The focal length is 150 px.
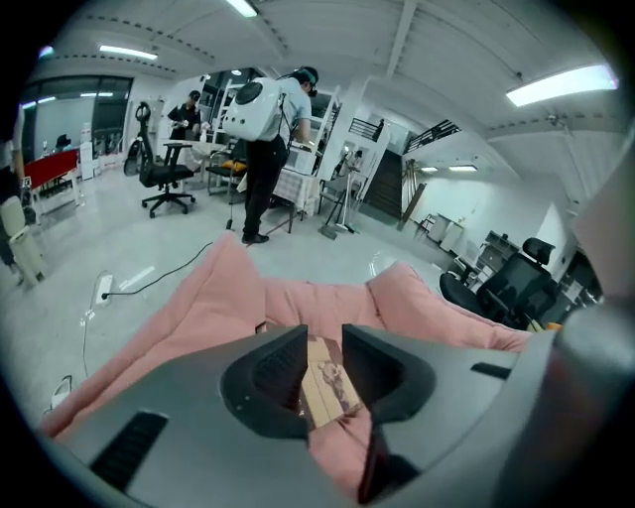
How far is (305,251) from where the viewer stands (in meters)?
1.495

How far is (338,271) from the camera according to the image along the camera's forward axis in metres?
1.422

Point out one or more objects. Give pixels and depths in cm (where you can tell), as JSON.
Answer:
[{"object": "person", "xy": [264, 139]}, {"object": "book", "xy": [322, 383], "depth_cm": 22.0}]

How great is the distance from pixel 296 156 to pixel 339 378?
180.3cm

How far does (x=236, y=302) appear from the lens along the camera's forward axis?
0.202 meters

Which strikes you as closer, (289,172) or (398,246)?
(289,172)

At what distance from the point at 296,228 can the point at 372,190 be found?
3610 mm

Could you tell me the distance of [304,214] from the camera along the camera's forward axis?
233.2 cm

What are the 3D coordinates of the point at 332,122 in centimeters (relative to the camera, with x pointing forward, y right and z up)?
(201.1, 20.5, 217.8)

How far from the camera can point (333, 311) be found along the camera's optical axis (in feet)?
1.468

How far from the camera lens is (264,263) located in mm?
1151

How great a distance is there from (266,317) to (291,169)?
5.362 feet

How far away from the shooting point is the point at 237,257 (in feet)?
0.844

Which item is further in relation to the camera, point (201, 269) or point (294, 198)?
point (294, 198)

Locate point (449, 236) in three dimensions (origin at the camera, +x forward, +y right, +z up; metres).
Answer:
(3.064, 3.238, 0.435)

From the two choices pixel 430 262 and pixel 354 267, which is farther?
pixel 430 262

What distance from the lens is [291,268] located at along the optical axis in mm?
1221

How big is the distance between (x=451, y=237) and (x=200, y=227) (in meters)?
4.787
